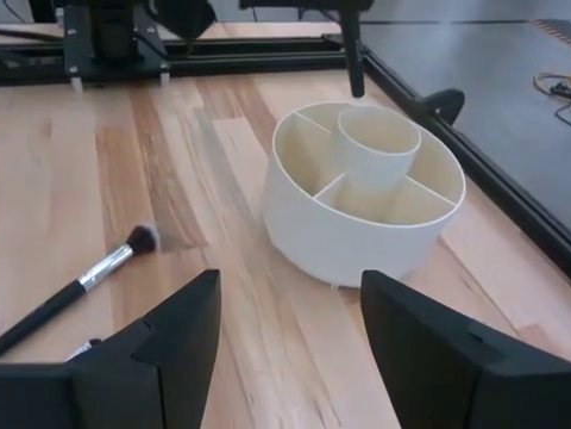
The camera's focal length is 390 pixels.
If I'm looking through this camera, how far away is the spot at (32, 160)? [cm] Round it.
Approximately 35 cm
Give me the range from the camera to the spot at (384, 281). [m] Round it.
Approximately 0.10 m
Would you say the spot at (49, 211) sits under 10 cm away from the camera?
No
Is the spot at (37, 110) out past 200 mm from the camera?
Yes
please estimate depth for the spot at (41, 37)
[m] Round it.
Approximately 0.48 m
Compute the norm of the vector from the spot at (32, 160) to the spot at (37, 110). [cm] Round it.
Approximately 9 cm
